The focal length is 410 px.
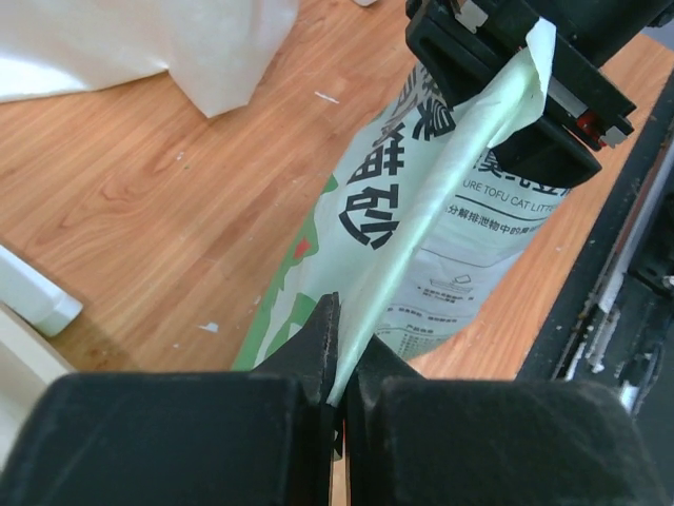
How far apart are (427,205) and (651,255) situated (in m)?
0.42

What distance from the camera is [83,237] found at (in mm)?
332

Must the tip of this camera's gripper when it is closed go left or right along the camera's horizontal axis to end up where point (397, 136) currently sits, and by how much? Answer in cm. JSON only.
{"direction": "right", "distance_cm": 2.4}

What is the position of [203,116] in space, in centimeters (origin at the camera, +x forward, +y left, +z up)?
(38.9, 13.3, 13.3)

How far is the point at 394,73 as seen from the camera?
0.44 metres

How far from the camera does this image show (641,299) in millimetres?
393

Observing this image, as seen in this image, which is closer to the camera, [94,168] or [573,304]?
[94,168]

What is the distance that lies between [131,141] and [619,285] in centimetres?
48.0

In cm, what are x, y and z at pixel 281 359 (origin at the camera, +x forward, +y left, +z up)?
(8.7, 1.3, -2.2)

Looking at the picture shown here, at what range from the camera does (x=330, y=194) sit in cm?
19.8

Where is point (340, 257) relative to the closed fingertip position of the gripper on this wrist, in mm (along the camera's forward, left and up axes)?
(17, 0, 18)

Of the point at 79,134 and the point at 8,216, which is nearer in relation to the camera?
the point at 8,216

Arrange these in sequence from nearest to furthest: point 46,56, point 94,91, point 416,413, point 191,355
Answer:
point 416,413 < point 191,355 < point 46,56 < point 94,91

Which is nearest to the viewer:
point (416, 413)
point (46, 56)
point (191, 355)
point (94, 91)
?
point (416, 413)

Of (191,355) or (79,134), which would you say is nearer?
(191,355)

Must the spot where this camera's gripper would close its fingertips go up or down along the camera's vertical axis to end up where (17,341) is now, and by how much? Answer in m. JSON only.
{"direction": "down", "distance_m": 0.027}

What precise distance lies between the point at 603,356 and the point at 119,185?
0.45m

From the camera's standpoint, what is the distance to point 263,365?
0.09 metres

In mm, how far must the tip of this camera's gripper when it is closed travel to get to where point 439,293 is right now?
76

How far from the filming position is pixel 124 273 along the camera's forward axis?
0.33 metres

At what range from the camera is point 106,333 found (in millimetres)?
309

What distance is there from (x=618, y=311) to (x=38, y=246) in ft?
1.68

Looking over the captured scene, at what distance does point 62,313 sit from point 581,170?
0.33 m

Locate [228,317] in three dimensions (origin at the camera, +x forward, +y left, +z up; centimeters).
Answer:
(32.7, 9.2, -4.9)

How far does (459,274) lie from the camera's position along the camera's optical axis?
0.20m

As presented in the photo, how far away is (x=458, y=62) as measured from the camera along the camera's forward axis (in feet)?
0.51

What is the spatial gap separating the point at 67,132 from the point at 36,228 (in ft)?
0.31
